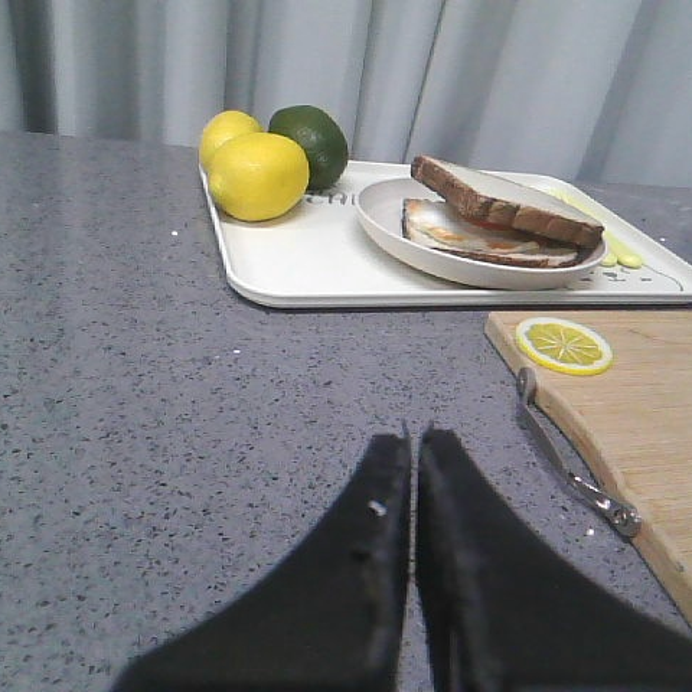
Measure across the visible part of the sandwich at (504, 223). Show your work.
Real size: about 13.5 cm
Endpoints: (425, 200), (594, 249)
Size in pixels = sqrt((594 - 425)^2 + (249 - 200)^2) = 176 px
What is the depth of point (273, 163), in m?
0.513
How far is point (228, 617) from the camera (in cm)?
6.6
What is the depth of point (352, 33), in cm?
66.3
